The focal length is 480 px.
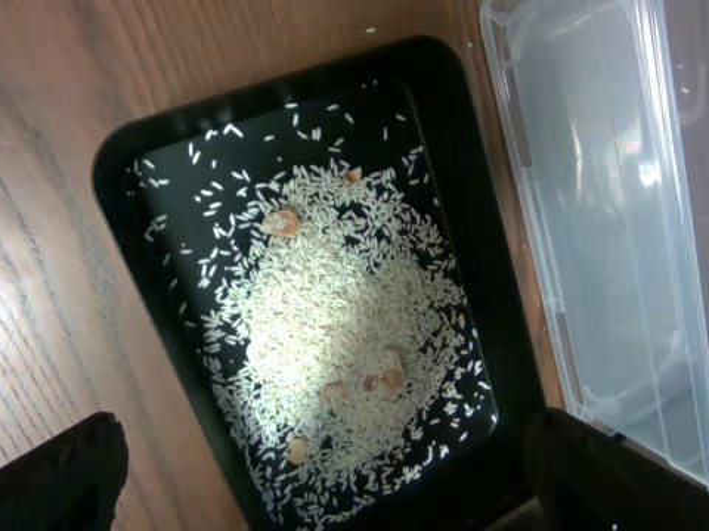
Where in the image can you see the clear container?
(613, 221)

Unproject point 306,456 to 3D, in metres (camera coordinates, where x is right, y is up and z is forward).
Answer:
(-0.029, -0.115, 0.287)

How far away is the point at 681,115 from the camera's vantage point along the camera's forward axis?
0.374 meters

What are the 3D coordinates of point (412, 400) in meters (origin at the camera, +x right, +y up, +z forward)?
(0.037, -0.087, 0.311)

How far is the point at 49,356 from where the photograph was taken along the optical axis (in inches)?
9.00

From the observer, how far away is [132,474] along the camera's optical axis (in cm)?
25.1

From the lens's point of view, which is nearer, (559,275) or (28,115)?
(28,115)

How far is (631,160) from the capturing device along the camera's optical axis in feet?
1.143

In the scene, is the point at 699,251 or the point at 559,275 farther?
the point at 699,251

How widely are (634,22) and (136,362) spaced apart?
1.248 ft

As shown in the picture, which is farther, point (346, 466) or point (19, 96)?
point (346, 466)

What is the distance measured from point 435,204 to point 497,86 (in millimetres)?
85

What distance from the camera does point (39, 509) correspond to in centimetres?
6.5

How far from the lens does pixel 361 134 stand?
0.899 ft

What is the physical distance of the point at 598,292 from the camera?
1.170ft

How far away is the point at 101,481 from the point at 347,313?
0.674ft

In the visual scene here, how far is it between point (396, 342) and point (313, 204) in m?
0.101

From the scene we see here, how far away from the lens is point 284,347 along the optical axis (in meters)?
0.271
